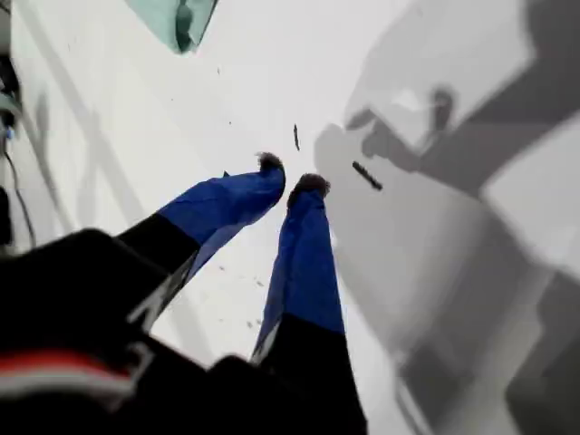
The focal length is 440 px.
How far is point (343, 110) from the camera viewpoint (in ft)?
0.55

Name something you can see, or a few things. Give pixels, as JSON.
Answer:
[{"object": "tshirt", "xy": [177, 18]}]

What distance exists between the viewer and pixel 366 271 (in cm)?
17.2

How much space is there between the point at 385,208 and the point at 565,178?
5.7cm

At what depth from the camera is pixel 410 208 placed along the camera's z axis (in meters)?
0.16

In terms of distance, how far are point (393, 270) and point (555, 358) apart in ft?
0.18

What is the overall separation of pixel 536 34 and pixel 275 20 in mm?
101

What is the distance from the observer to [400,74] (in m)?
0.15

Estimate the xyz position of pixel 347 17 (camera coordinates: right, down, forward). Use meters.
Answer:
(0.022, -0.072, 0.162)

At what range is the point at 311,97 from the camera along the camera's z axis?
178mm

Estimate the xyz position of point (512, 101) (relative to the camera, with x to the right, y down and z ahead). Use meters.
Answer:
(0.066, -0.034, 0.131)

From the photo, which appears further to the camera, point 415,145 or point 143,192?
point 143,192

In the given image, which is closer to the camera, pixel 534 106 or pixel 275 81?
pixel 534 106

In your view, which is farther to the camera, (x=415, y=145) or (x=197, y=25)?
(x=197, y=25)

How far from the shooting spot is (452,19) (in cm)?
13.7

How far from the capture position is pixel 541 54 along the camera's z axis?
0.407ft

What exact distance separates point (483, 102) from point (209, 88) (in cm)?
12.8

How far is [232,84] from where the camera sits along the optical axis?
205mm
